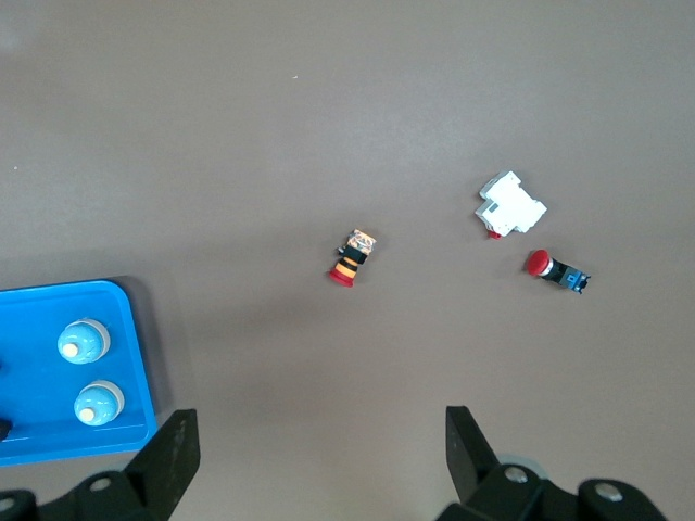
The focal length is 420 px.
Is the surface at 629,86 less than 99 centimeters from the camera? yes
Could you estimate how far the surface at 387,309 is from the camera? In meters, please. 0.613 meters
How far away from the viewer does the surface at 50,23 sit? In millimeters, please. 539 millimeters
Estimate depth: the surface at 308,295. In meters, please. 0.609 meters
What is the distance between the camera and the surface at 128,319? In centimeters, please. 58.2 centimeters
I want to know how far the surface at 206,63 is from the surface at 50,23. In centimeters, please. 20.4 centimeters
